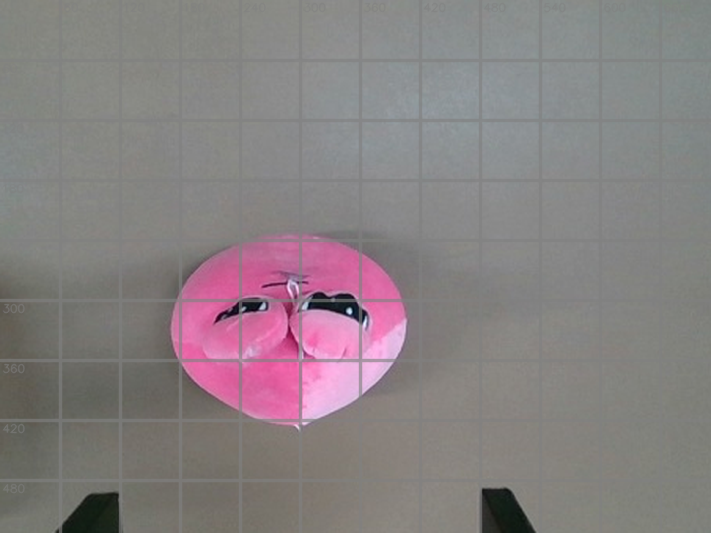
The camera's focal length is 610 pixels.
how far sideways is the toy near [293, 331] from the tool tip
left: 1.9 centimetres
